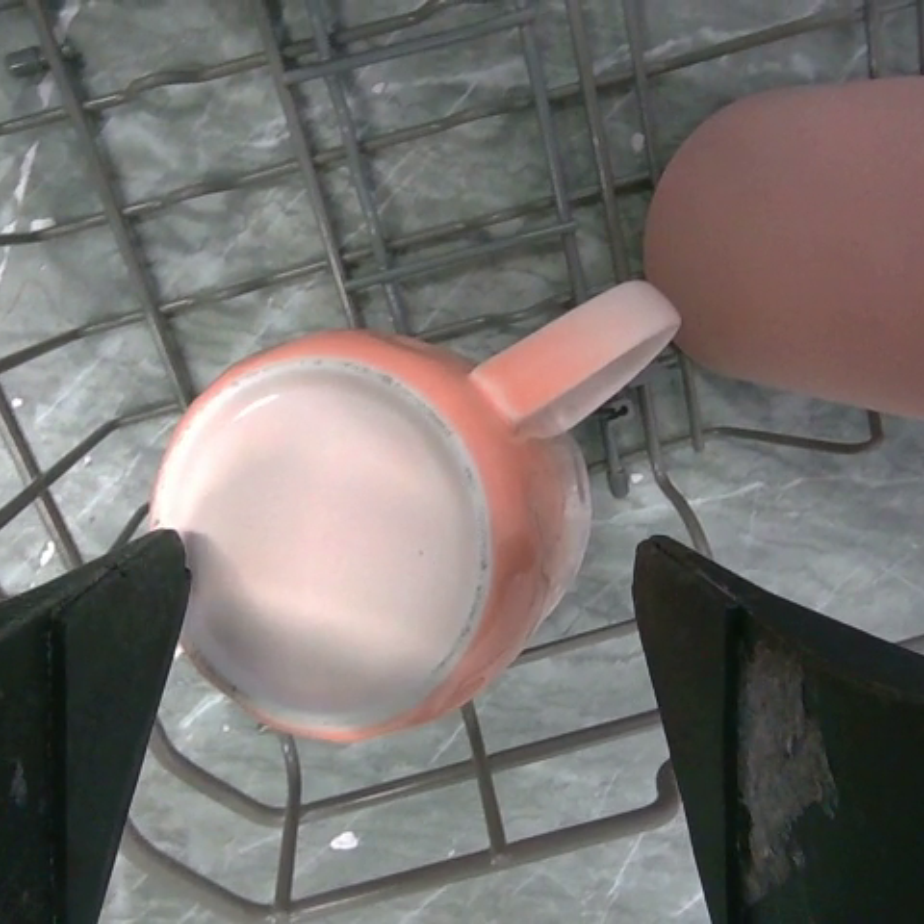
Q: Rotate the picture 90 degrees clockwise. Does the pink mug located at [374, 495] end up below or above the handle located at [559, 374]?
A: above
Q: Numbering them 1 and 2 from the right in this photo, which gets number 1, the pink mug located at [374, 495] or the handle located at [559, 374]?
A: the handle
